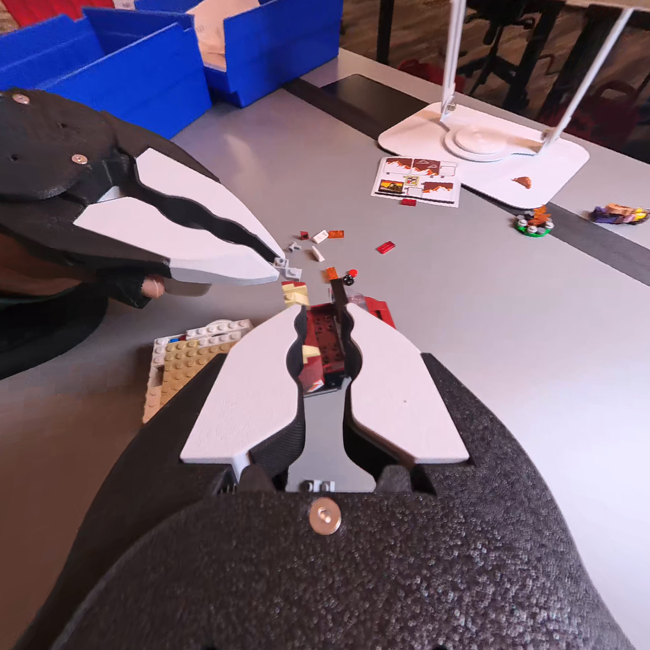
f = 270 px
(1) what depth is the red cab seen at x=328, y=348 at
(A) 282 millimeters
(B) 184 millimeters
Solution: B
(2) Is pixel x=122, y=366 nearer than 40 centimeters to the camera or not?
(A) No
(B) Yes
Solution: B
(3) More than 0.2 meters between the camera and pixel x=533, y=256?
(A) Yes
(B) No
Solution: A
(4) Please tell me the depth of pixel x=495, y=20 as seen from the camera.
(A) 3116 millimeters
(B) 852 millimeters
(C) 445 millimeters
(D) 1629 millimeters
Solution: D
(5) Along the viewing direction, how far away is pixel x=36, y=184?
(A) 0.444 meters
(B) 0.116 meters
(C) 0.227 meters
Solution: B
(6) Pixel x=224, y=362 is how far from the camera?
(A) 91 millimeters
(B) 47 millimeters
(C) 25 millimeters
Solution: A
